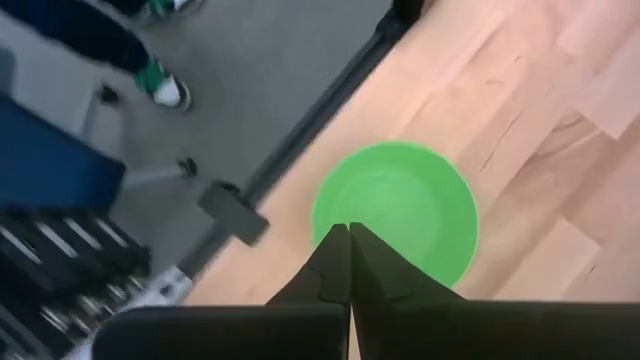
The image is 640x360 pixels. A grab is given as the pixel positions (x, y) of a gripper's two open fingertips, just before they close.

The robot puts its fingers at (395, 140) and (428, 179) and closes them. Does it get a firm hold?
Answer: No

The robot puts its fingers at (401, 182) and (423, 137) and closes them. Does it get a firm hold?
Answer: Yes

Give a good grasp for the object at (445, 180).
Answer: [[401, 177], [413, 138]]

